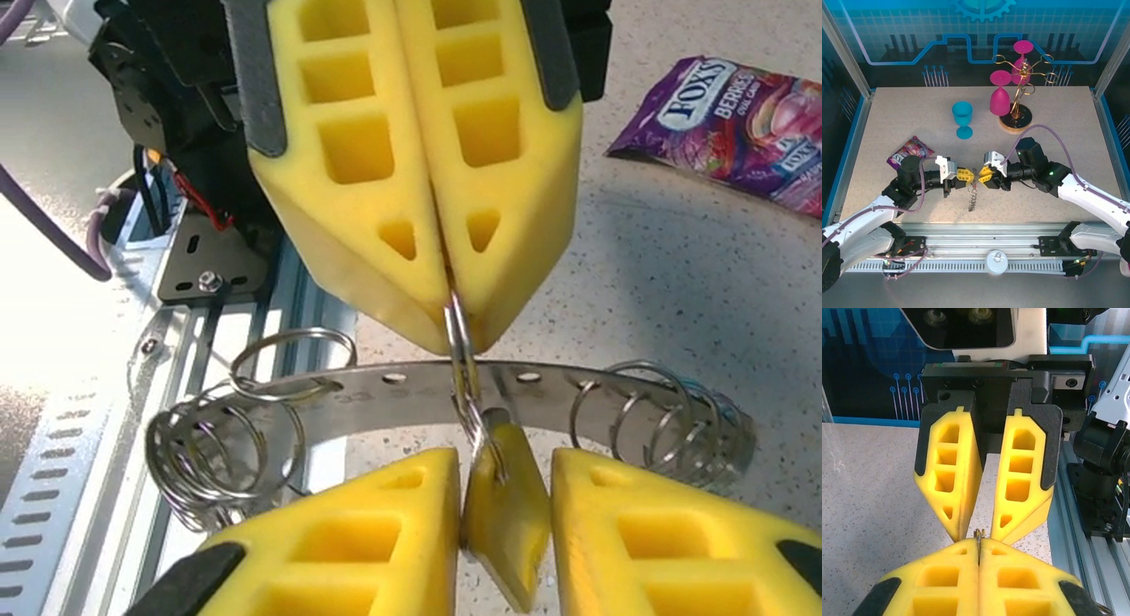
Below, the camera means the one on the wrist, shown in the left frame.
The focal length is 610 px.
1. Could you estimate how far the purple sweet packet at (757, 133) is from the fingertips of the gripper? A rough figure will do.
0.37m
